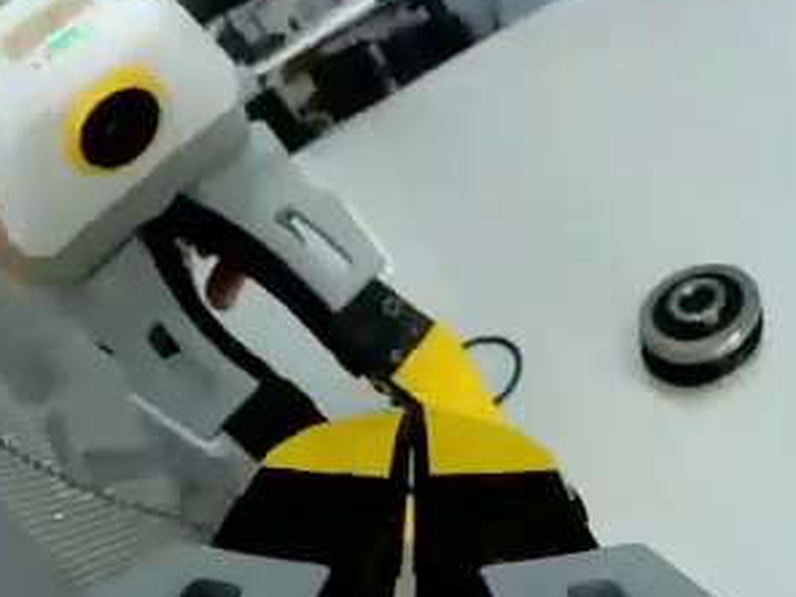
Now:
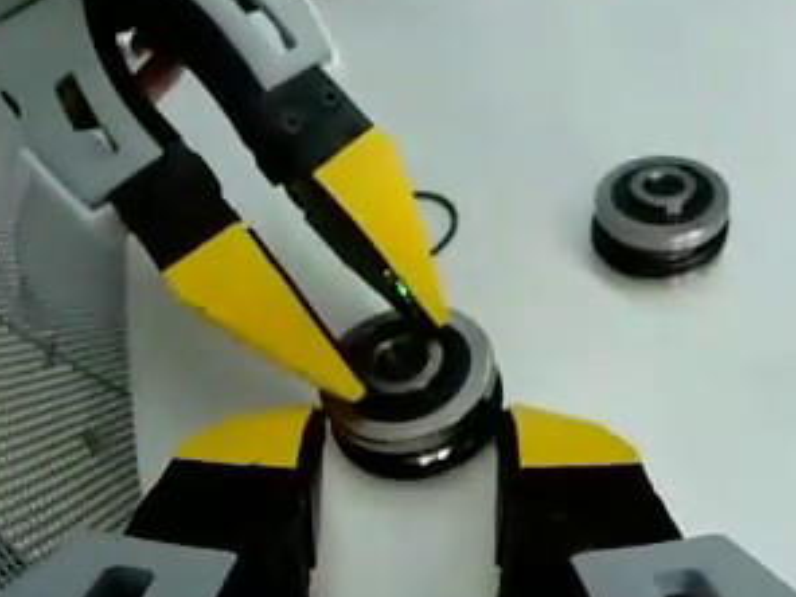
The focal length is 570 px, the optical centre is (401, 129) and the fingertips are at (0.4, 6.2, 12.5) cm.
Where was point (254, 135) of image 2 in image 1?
[329, 345]
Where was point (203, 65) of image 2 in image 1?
[268, 281]
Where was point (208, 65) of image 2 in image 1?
[273, 282]
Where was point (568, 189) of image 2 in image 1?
[612, 311]
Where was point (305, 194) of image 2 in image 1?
[386, 388]
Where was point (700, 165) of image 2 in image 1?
[726, 268]
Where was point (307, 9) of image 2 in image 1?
[353, 221]
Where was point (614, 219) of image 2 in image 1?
[660, 342]
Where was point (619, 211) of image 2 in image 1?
[663, 334]
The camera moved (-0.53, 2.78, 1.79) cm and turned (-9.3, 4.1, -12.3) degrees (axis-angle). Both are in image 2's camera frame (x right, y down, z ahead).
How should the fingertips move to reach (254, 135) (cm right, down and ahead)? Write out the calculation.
Match in image 1: (329, 345)
Lens distortion: too large to triangulate
Depth by eye ≈ 13.4 cm
Right of the camera = (x - centre x) · depth / focal length = (254 - 401) · 13.4 / 570 = -3.5 cm
Down from the camera = (y - centre y) · depth / focal length = (135 - 129) · 13.4 / 570 = 0.1 cm
Offset = (right, down, depth) - fingertips = (-3.5, 0.1, 13.4) - (0.4, 6.2, 12.5) = (-3.9, -6.1, 0.9) cm
Would closing now pinch that exact spot? no
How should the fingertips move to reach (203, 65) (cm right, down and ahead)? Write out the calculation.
Match in image 1: (268, 281)
Lens distortion: too large to triangulate
Depth by eye ≈ 13.9 cm
Right of the camera ≈ -5.1 cm
Down from the camera ≈ -1.6 cm
Offset = (right, down, depth) - fingertips = (-5.1, -1.6, 13.9) - (0.4, 6.2, 12.5) = (-5.5, -7.8, 1.4) cm
Would closing now pinch that exact spot? no
